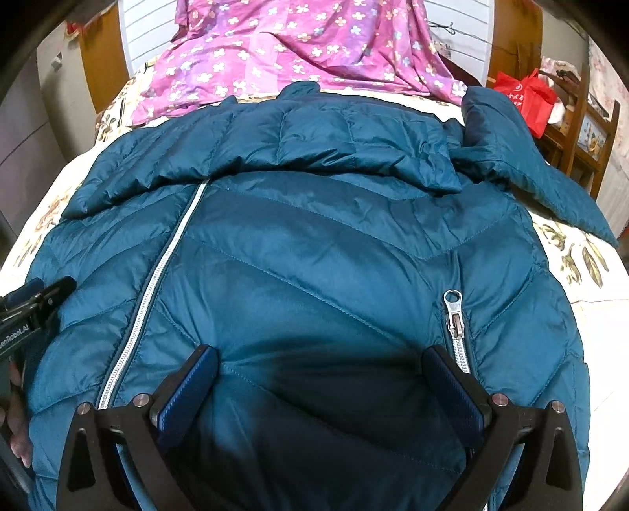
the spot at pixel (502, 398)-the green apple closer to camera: Not in view
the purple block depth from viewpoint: Purple block not visible
